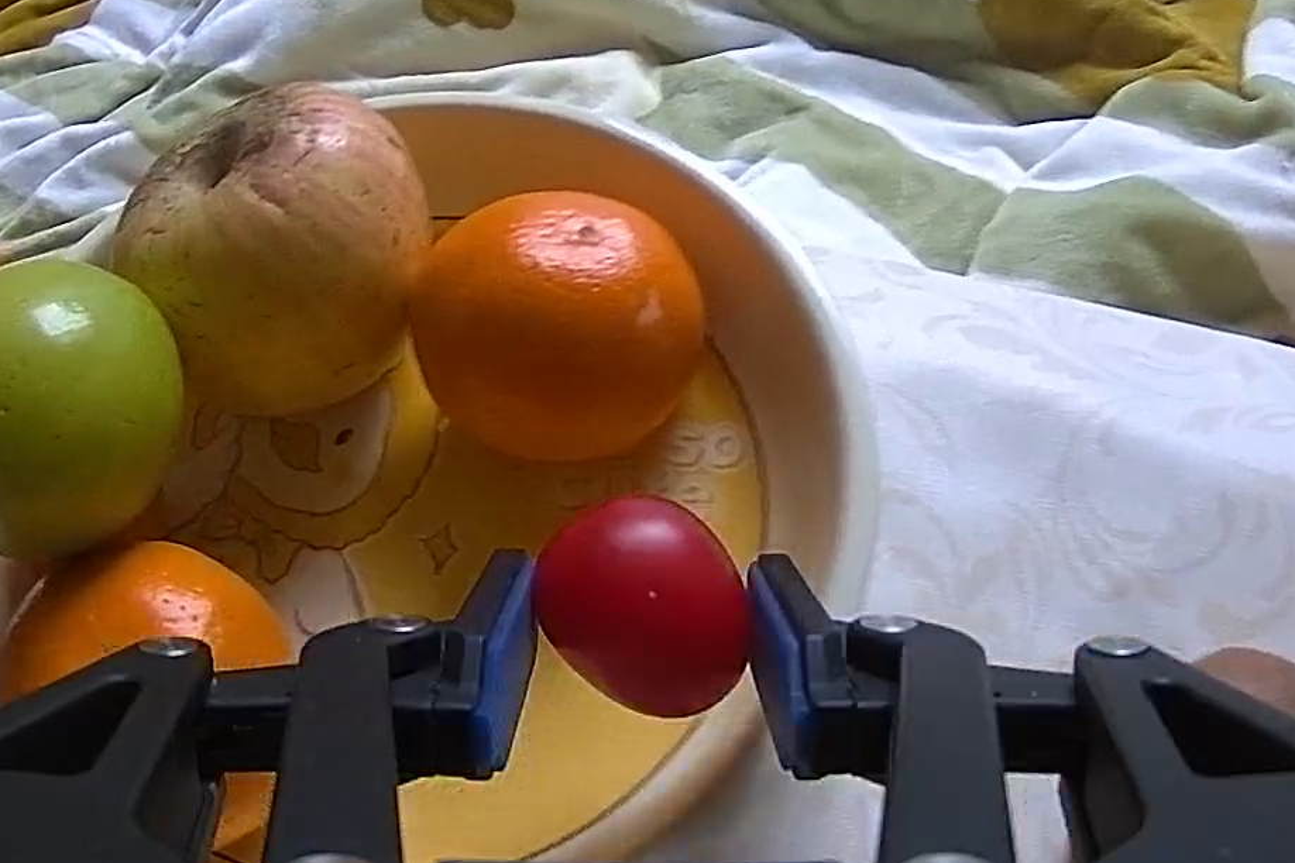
[request] Which of these is longer in real life, the green fruit at (44, 381) or the small red fruit at (639, 597)?
A: the small red fruit
B: the green fruit
[reply] B: the green fruit
[request] which direction does the green fruit at (44, 381) need to be dragged to reach the small red fruit at (639, 597), right or left?
A: right
B: left
[reply] A: right
[request] To be placed on the small red fruit at (639, 597), does the green fruit at (44, 381) have to go down or up in the frame?
A: down
B: up
[reply] A: down
